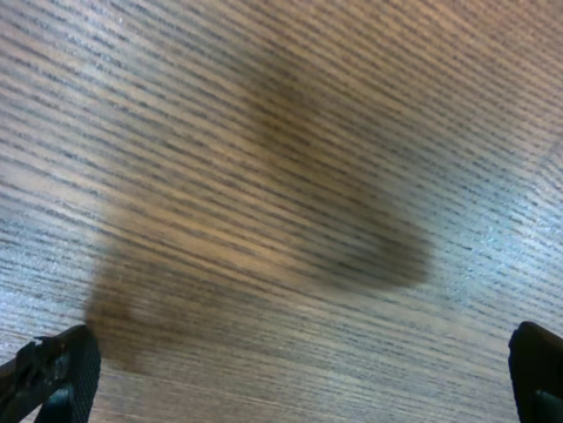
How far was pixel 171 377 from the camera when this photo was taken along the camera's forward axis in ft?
0.370

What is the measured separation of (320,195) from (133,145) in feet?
0.152

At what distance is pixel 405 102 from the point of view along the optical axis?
9.3 cm

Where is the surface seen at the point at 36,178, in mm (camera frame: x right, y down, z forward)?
(-56, -8, 91)

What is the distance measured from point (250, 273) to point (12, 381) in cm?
5.3

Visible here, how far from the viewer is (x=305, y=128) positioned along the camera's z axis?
3.65 inches

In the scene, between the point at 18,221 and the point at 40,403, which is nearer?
the point at 40,403

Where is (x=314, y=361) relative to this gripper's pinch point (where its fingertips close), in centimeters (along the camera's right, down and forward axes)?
(0.3, 1.2, 2.1)

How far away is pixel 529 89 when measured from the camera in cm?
9.4

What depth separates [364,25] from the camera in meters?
0.086

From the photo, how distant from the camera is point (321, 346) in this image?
114mm

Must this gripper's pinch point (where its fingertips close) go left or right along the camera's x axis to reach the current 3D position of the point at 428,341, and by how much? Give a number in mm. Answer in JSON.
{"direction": "right", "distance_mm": 40}

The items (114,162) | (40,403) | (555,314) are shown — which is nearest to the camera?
(40,403)

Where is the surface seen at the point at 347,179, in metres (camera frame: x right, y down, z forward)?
(0.017, -0.008, 0.098)

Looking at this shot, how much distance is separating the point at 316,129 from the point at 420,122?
0.089ft

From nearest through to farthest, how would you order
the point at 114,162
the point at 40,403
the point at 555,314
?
the point at 40,403 → the point at 114,162 → the point at 555,314

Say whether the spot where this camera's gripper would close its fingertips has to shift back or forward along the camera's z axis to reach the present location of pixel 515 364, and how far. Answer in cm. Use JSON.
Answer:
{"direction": "back", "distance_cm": 1.7}

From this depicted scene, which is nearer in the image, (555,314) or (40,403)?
(40,403)

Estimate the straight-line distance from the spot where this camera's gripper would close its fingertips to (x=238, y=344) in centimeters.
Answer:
2.6

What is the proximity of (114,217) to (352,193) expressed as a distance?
0.059 metres

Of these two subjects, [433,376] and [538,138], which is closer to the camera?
[538,138]

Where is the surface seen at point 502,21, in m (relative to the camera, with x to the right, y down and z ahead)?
(0.054, -0.046, 0.088)

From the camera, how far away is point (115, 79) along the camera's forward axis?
0.086m

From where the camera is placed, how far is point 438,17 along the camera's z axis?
87mm

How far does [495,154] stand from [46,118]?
0.110 m

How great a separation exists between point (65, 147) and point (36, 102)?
1.0 centimetres

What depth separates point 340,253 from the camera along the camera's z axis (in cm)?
10.4
